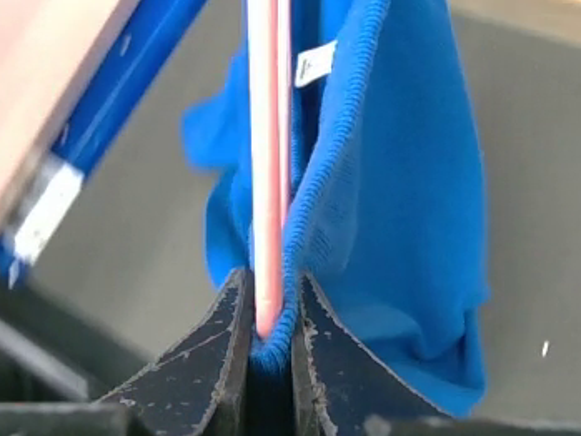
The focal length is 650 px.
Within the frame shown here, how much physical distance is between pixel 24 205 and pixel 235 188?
0.186 meters

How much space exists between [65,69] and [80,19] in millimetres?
47

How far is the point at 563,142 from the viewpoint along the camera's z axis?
0.397m

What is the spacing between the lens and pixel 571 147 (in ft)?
1.297

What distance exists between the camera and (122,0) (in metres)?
0.518

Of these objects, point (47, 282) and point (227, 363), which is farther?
point (47, 282)

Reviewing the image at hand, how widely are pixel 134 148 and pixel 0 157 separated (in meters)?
0.106

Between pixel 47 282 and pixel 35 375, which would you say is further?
pixel 47 282

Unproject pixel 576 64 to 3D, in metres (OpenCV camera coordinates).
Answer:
(0.182, -0.098, 0.408)

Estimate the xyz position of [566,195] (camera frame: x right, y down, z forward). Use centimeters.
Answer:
(16.5, -1.4, 38.8)

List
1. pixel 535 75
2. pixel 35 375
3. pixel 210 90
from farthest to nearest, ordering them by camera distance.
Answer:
1. pixel 210 90
2. pixel 35 375
3. pixel 535 75

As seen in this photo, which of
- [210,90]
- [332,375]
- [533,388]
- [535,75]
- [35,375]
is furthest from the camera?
[210,90]

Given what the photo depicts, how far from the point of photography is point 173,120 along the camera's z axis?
0.501m

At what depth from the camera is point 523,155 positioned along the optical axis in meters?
0.403

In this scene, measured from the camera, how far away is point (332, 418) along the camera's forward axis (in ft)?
0.234

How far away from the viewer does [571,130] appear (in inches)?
15.66

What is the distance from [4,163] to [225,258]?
20.7 cm

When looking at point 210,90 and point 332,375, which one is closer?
point 332,375

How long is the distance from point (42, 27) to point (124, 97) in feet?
0.347

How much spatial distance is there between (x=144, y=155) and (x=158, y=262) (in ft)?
0.287

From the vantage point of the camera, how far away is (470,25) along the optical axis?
440 millimetres

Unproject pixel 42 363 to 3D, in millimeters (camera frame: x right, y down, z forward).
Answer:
(-177, 103, 467)

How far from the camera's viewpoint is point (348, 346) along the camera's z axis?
9.9 centimetres
